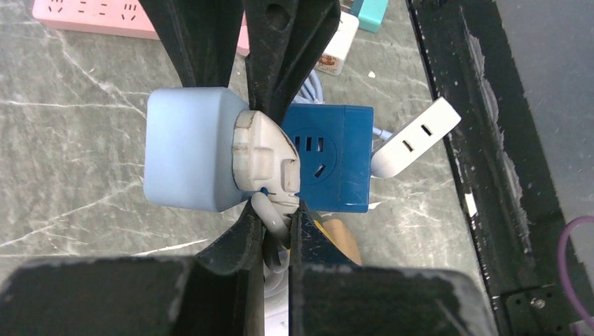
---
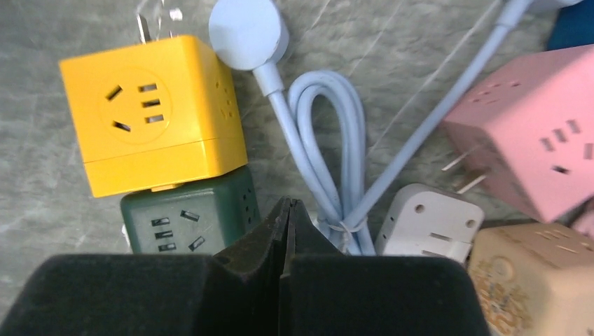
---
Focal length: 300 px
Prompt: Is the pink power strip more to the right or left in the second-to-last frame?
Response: Left

